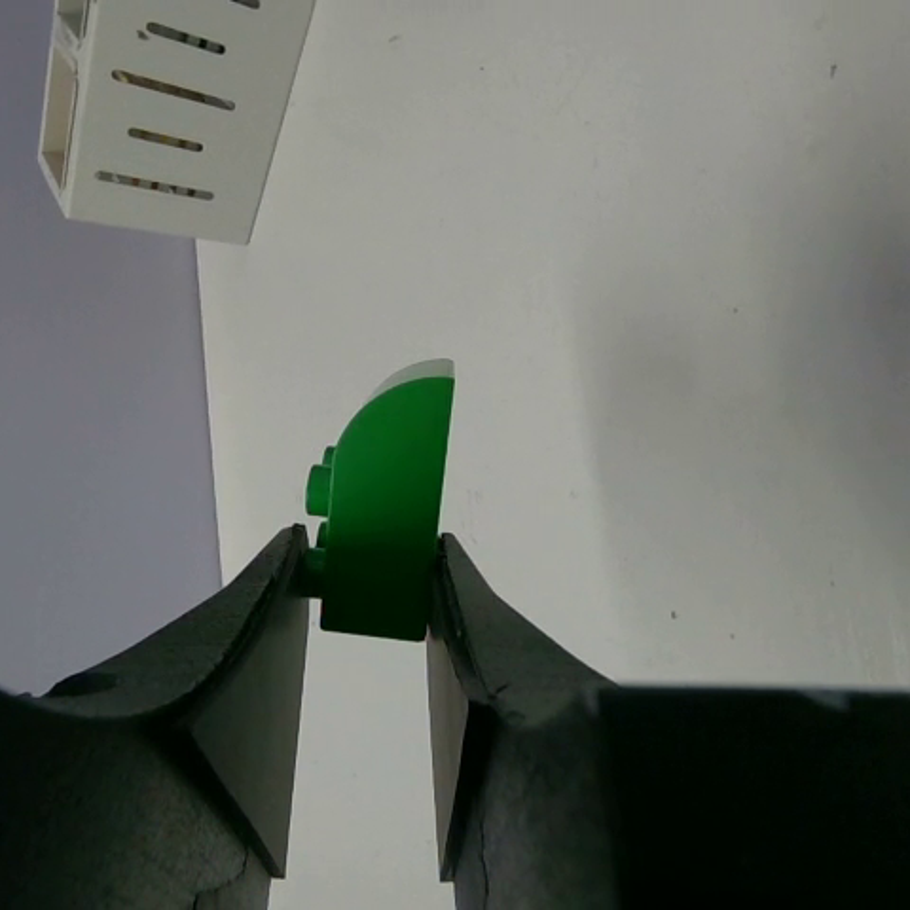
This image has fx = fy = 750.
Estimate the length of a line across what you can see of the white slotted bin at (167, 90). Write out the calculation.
Real span ~ 16.7 cm
Opposite edges: (46, 93), (281, 122)
Apparent span = sqrt((281 - 46)**2 + (122 - 93)**2) = 237 px
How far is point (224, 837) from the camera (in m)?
0.073
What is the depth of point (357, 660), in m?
0.444
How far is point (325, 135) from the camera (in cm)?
46.1
